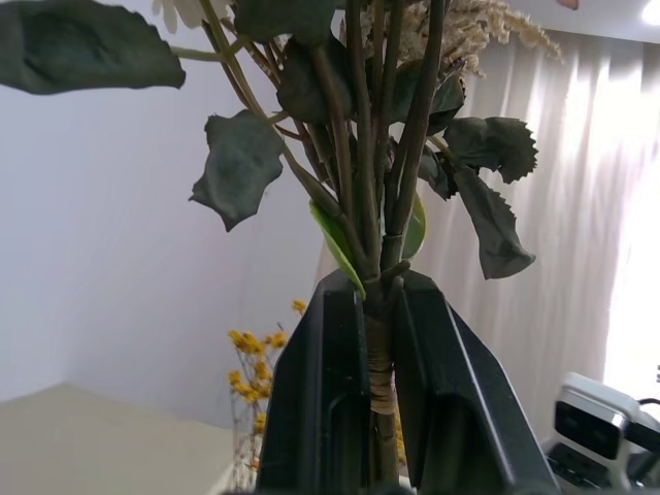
Where along the depth axis is the stem located at (381, 363), counting from the camera in millimetres? -> It's about 91 mm away.
Where along the depth axis is the spot at pixel (128, 319), counting from the camera in millimetres? -> It's about 831 mm away.
Where along the depth axis is the spot at pixel (523, 262), counting from the camera in millimetres? -> It's about 105 mm away.
